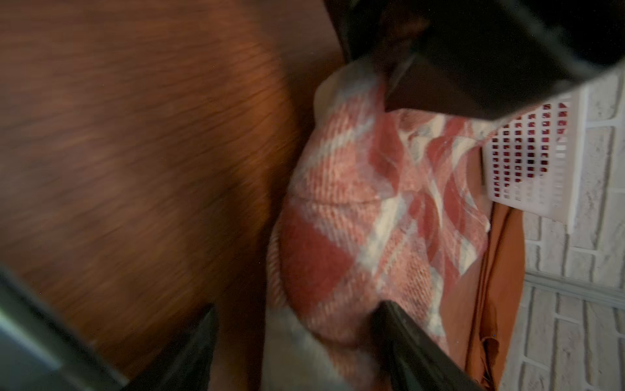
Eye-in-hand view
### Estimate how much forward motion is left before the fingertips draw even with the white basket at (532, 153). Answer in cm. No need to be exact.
27 cm

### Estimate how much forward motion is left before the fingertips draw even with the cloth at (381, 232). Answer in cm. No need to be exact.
1 cm

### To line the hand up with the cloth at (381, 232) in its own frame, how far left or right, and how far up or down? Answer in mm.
right 30 mm and up 34 mm

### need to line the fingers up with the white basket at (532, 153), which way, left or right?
right

